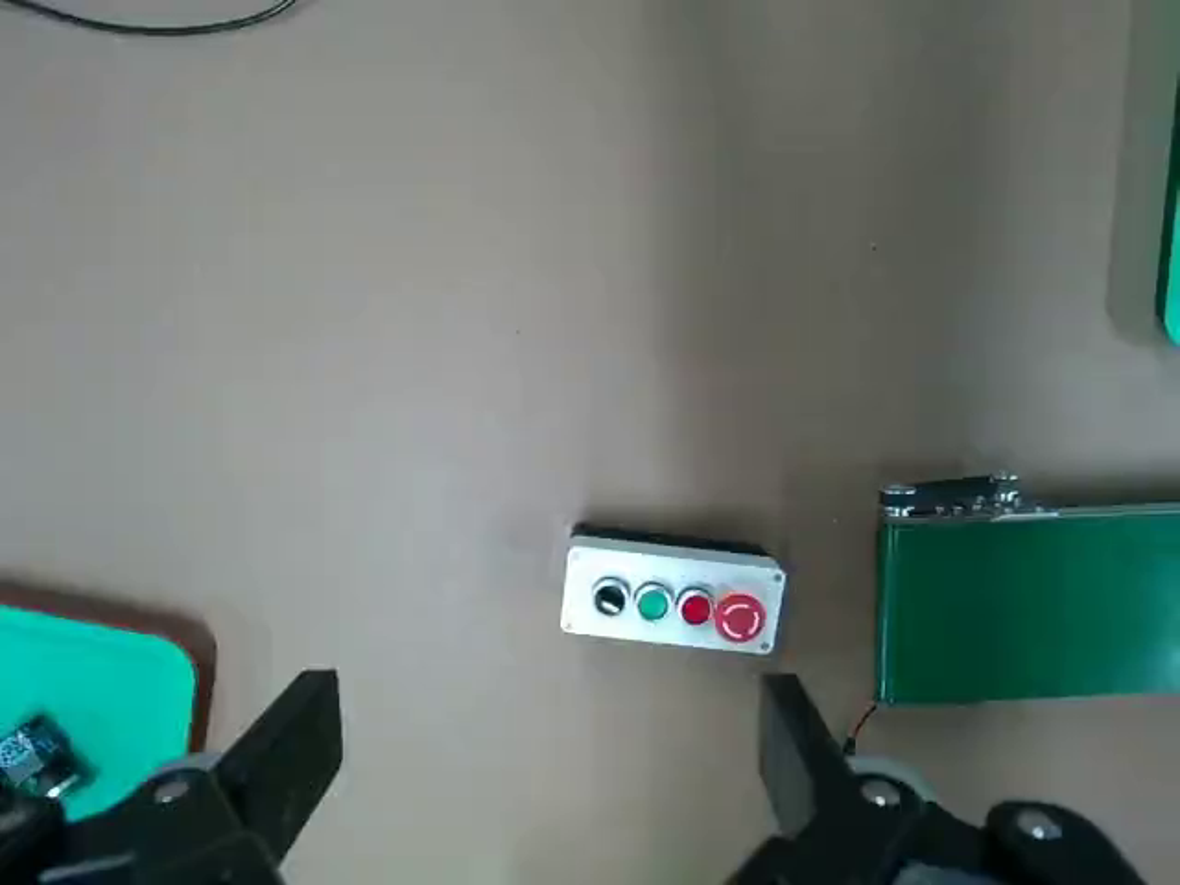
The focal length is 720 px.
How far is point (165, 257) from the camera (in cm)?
58.0
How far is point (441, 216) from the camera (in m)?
0.58
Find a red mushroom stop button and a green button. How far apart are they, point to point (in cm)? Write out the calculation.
Red mushroom stop button: at (740, 613), depth ≈ 54.1 cm
Green button: at (653, 600), depth ≈ 55.0 cm
Offset across the image ≈ 6.5 cm
Depth offset = 55.0 − 54.1 = 0.9 cm
Straight-line distance = √(offset across the image² + depth offset²) = √(6.5² + 0.9²) = 6.6 cm
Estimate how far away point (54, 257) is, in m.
0.58
